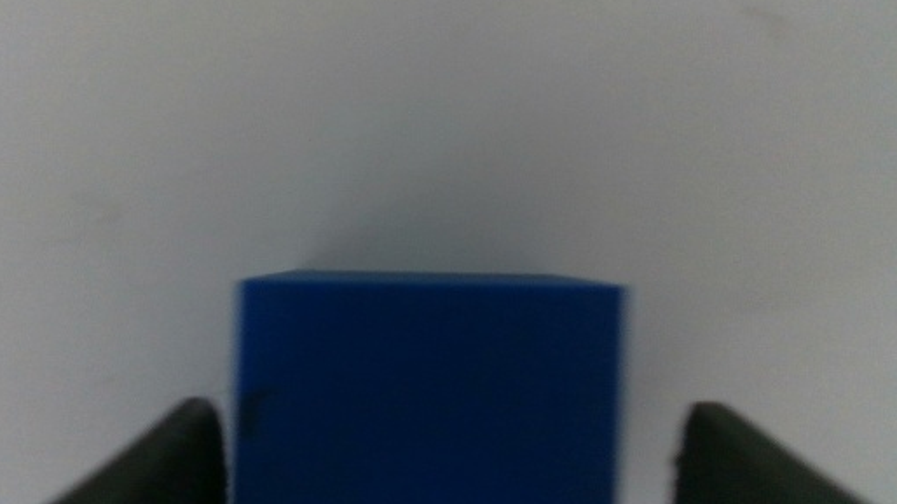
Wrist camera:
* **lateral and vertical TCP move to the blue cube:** left: 0 centimeters, then up: 2 centimeters
